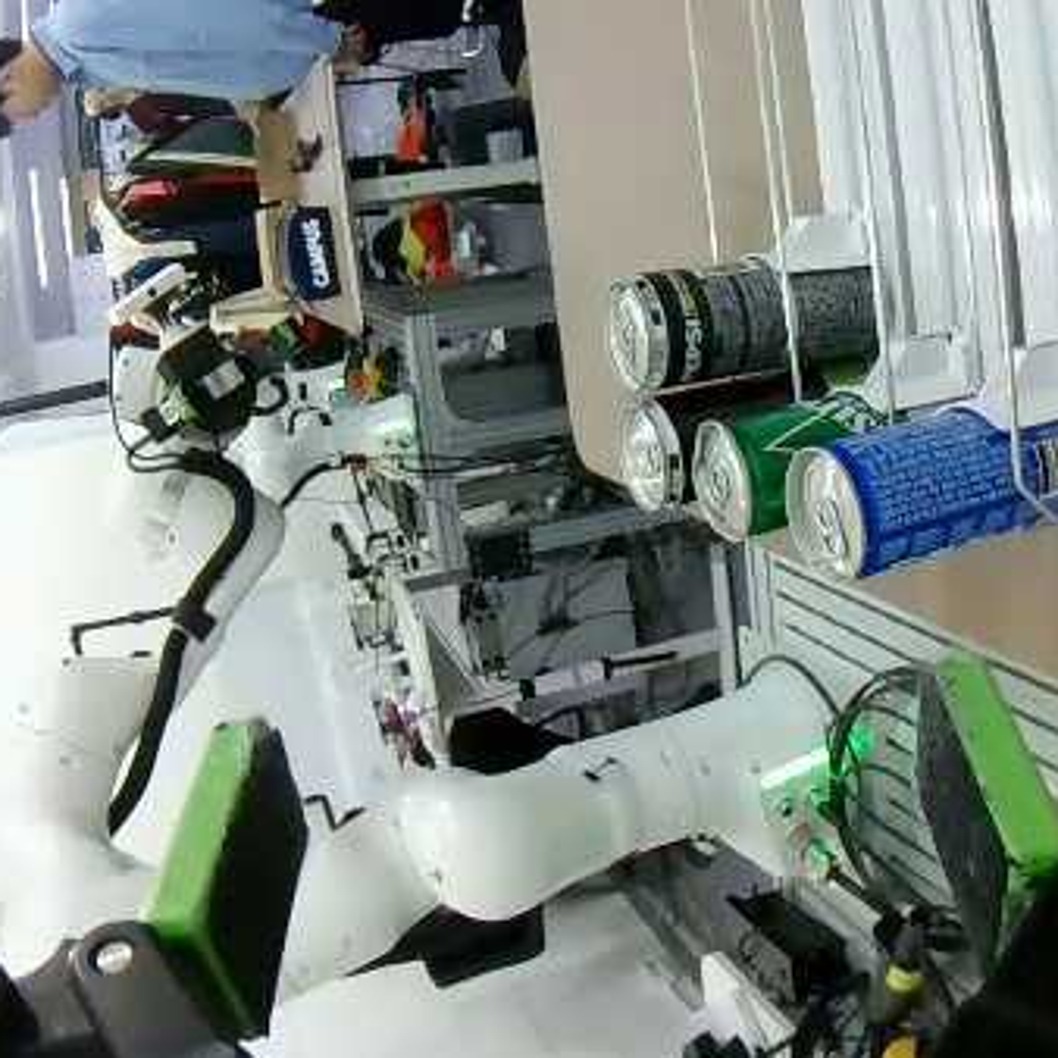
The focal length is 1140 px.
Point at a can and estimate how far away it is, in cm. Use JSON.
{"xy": [924, 486], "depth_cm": 39.9}
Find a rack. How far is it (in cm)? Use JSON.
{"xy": [924, 7], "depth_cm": 51.1}
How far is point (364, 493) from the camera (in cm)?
309.5
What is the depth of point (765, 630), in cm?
110.5
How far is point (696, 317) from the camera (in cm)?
52.2
